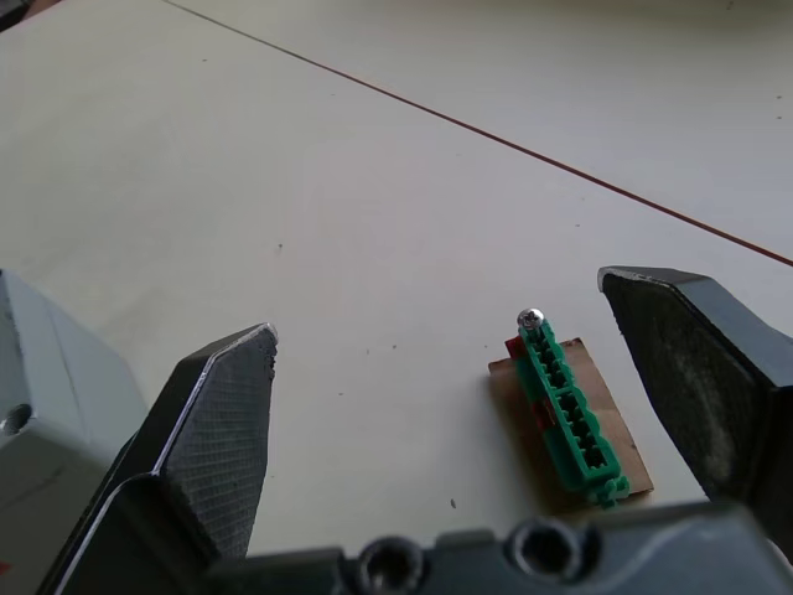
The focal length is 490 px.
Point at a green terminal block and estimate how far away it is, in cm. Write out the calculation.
Position in the image: (585, 459)
Opposite edges: (519, 329), (608, 508)
Size in pixels = sqrt((608 - 519)^2 + (508 - 329)^2) = 200 px
Actual size ≈ 4.6 cm
Depth = focal length * actual size / size in pixels = 490 * 4.6 / 200 = 11.3 cm
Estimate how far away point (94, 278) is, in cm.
19.3
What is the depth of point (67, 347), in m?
0.131
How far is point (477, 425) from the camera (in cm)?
12.7
